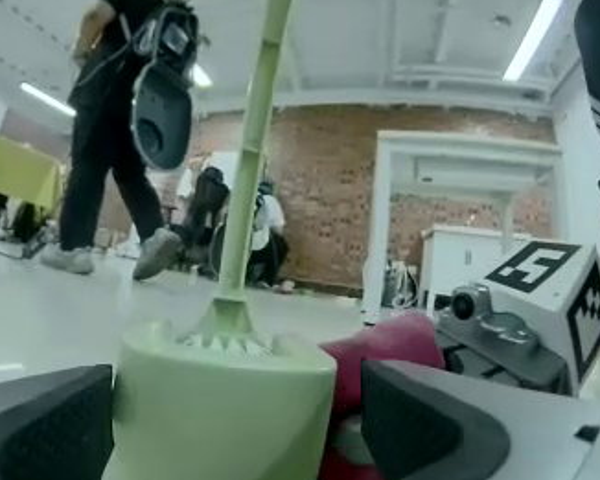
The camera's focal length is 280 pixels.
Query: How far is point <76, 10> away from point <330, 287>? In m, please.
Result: approx 4.65 metres
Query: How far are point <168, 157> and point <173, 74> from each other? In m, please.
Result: Somewhere around 0.37 metres.
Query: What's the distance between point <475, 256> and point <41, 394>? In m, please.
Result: About 3.04 metres apart.
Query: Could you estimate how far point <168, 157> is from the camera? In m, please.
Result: Maybe 0.99 metres.
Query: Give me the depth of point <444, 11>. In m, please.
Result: It's about 2.12 metres away.
